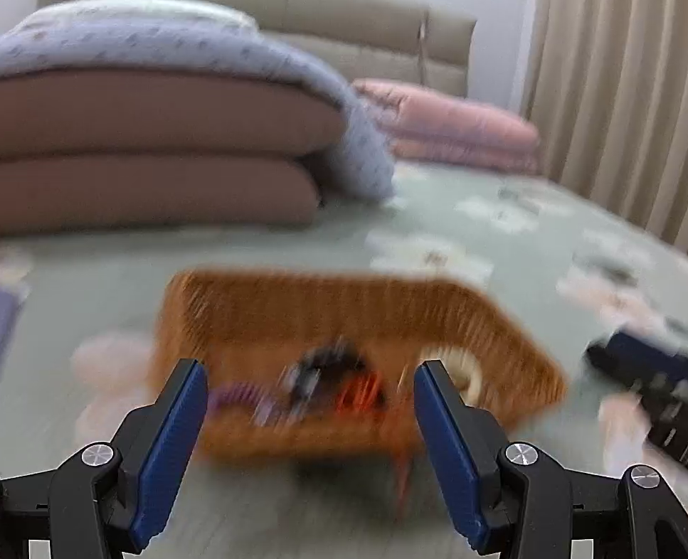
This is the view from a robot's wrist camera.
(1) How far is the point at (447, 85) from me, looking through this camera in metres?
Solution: 1.850
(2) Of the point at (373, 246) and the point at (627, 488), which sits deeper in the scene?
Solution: point at (373, 246)
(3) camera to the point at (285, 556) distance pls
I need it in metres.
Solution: 0.212
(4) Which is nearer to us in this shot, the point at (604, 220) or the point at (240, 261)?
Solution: point at (240, 261)
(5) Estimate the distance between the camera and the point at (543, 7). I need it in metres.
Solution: 1.870
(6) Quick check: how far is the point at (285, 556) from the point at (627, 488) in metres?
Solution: 0.204
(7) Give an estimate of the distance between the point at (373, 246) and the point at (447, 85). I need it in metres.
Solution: 1.536
